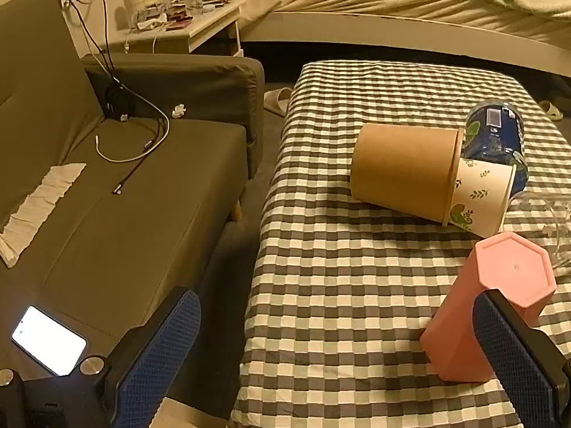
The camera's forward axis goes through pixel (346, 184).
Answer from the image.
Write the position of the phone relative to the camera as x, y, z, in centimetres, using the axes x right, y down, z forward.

[-42.3, 23.1, 37.4]

